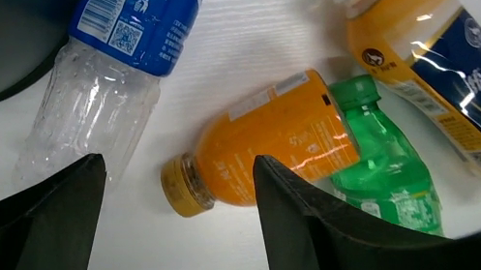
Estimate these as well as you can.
Which half of the photo could you skip when looking for the blue-labelled bottle at <138, 6>, left or right? Answer: right
In standard image coordinates, where y grows downward, which of the blue-labelled bottle at <138, 6> or the orange-filled bottle at <291, 122> has the smaller y value? Answer: the blue-labelled bottle
If the camera wanted to lean toward the blue-labelled bottle at <138, 6>, which way would it lean, left or right? Answer: left
